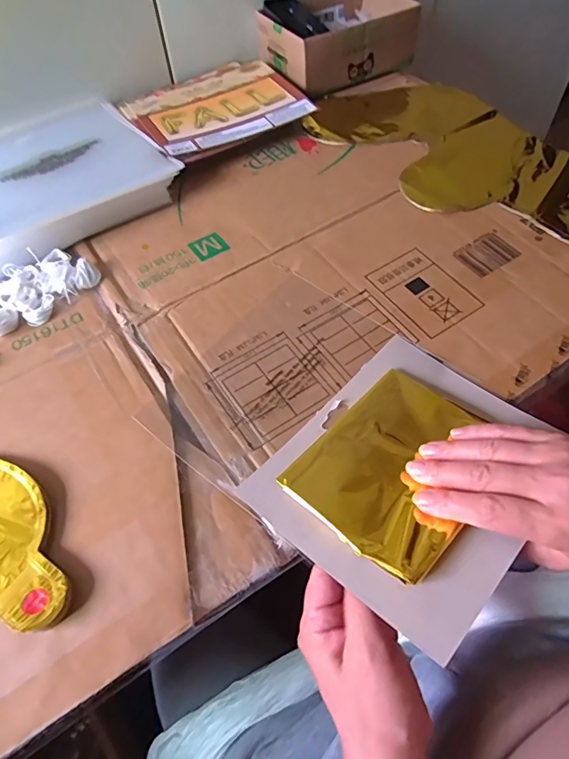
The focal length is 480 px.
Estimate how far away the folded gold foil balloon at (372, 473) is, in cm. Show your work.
Endpoints: (459, 406), (341, 541)
True size ≈ 12.6 cm
Apparent size = sqrt((459 - 341)^2 + (541 - 406)^2) = 179 px
Distance = focal length * true size / apparent size = 480 * 12.6 / 179 = 33.8 cm
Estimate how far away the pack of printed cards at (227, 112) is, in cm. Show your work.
Endpoints: (114, 107), (314, 109)
True size ≈ 24.9 cm
Apparent size = sqrt((314 - 114)^2 + (109 - 107)^2) = 200 px
Distance = focal length * true size / apparent size = 480 * 24.9 / 200 = 59.8 cm
